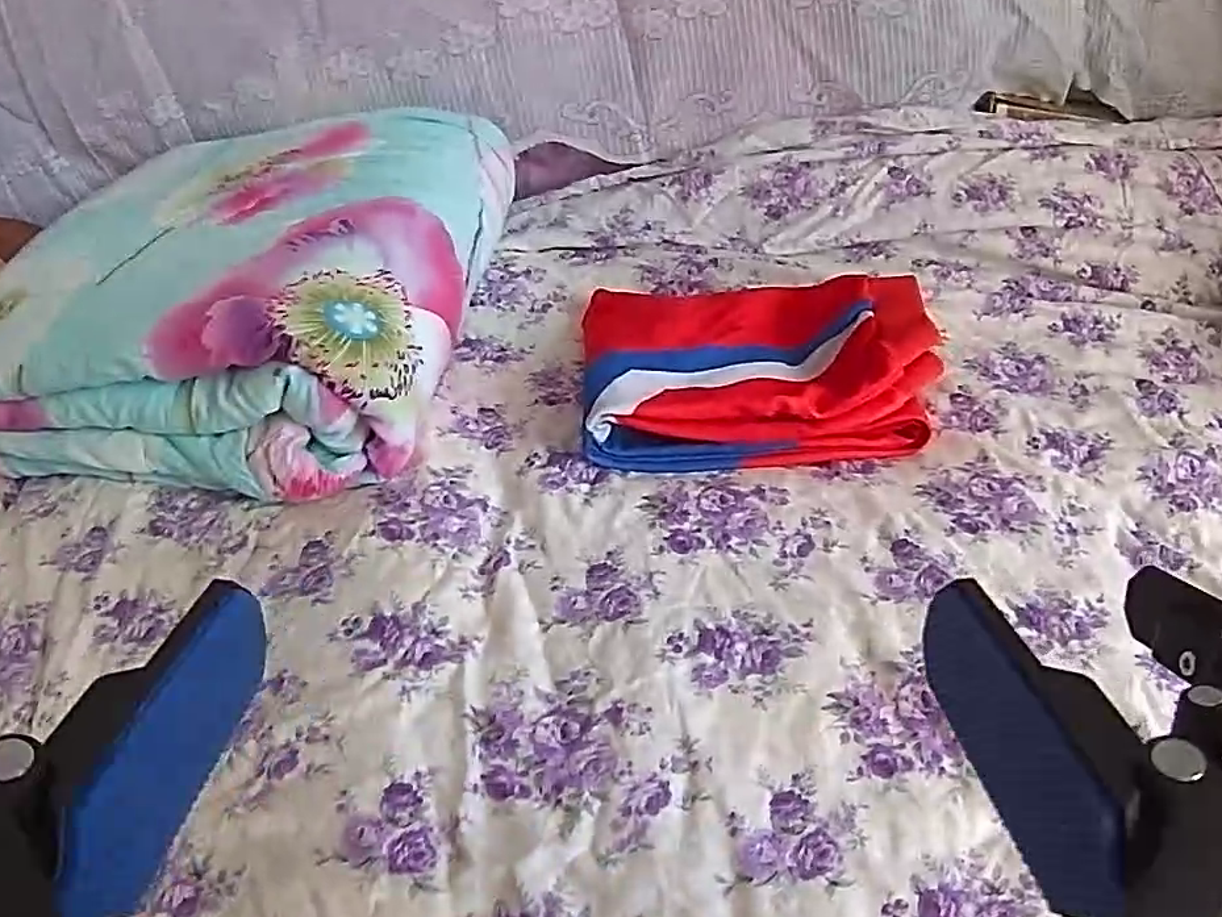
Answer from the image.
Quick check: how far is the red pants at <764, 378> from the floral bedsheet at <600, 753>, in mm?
About 268 mm.
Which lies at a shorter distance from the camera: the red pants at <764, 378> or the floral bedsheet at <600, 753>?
The floral bedsheet.
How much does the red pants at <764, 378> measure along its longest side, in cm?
About 23.0 cm.
